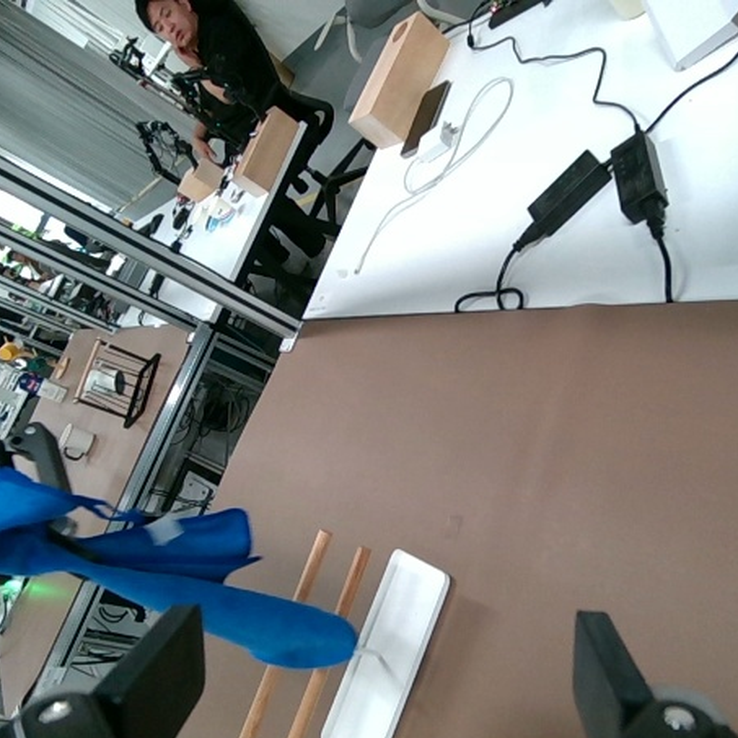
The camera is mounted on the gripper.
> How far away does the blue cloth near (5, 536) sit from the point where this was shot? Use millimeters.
324 mm
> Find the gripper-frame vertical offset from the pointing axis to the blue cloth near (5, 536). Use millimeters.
33 mm down
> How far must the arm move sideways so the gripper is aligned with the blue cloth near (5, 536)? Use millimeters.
211 mm left
